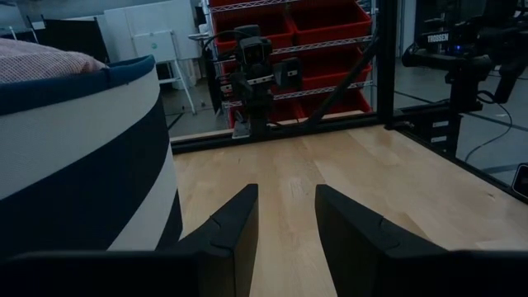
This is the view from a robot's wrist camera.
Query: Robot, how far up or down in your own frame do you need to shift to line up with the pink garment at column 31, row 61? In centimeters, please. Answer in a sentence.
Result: From the hand camera's perspective, the pink garment at column 31, row 61 is offset from the gripper centerline by 5.3cm up.
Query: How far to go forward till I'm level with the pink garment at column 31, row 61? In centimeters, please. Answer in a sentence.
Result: The pink garment at column 31, row 61 lies ahead of the gripper tips, along the gripper axis, by 2.0cm.
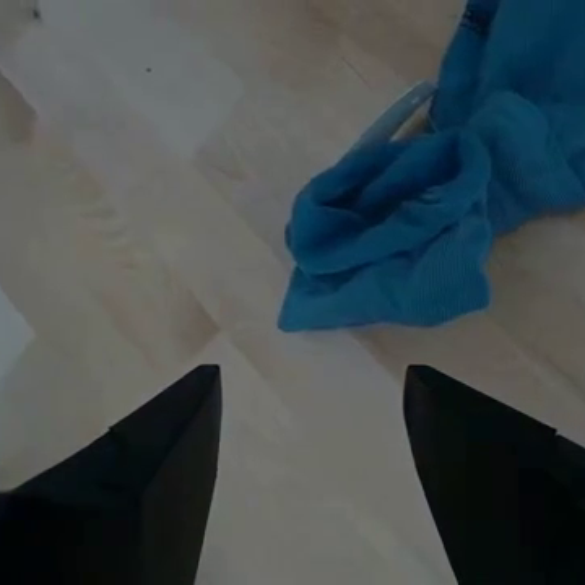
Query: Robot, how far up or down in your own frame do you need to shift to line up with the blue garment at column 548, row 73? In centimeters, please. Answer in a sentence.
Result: From the hand camera's perspective, the blue garment at column 548, row 73 is offset from the gripper centerline by 6.3cm up.
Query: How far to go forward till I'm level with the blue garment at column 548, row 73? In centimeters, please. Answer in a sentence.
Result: The blue garment at column 548, row 73 lies ahead of the gripper tips, along the gripper axis, by 9.1cm.
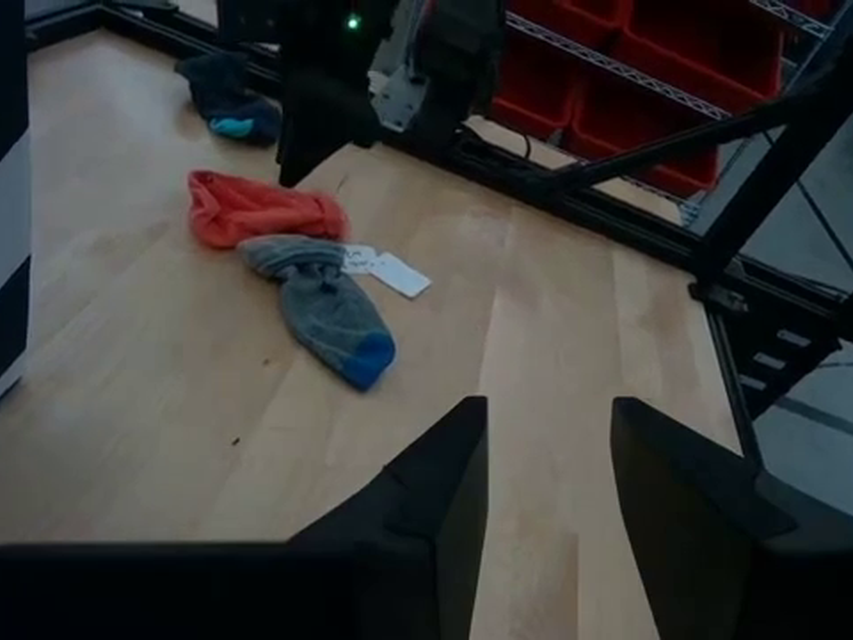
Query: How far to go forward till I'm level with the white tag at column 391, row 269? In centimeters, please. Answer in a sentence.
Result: The white tag at column 391, row 269 lies ahead of the gripper tips, along the gripper axis, by 38.6cm.
